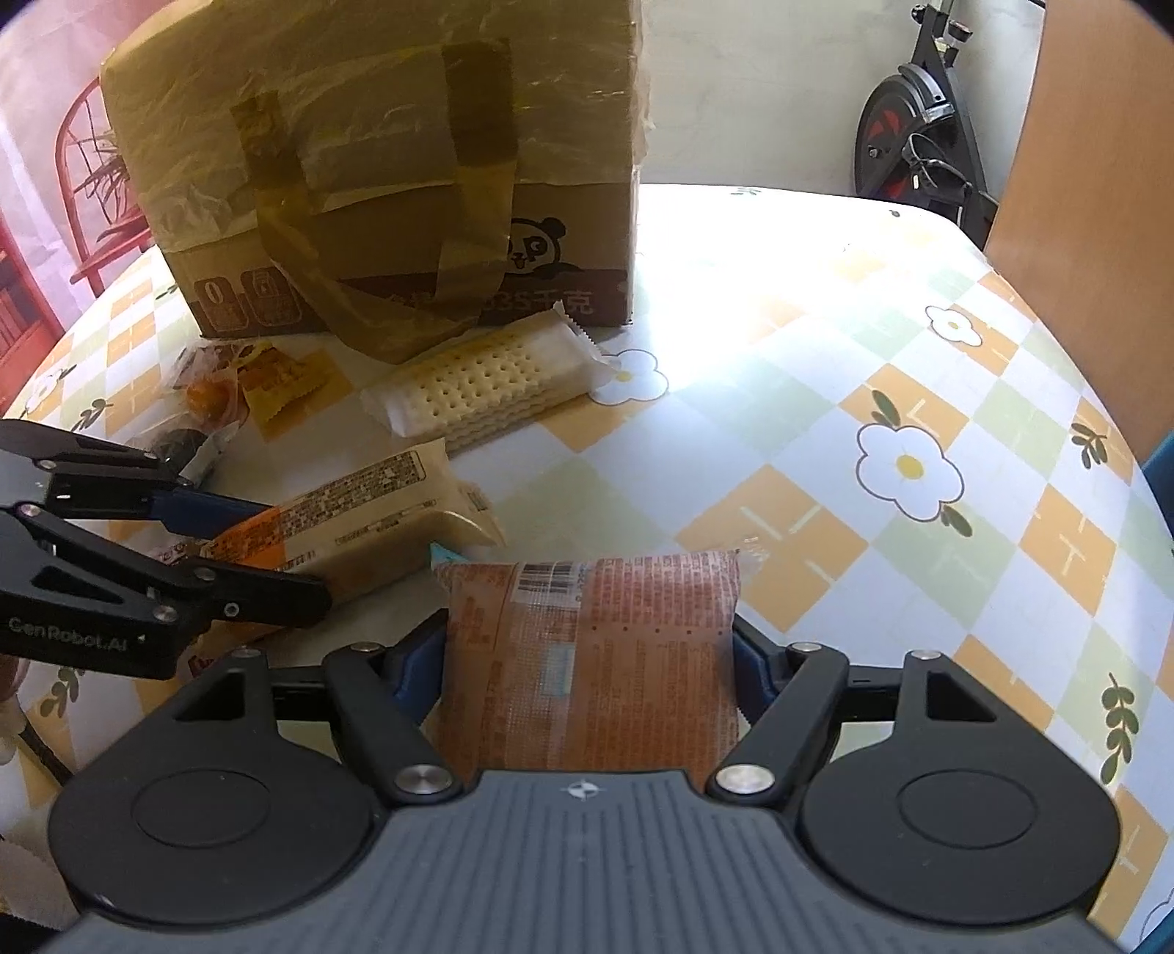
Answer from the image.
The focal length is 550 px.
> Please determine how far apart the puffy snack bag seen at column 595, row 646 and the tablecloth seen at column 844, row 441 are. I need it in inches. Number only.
7.3
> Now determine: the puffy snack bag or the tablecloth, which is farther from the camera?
tablecloth
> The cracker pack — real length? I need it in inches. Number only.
4.1
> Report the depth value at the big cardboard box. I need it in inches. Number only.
7.7
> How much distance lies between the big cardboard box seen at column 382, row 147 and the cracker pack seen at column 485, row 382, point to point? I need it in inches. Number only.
4.7
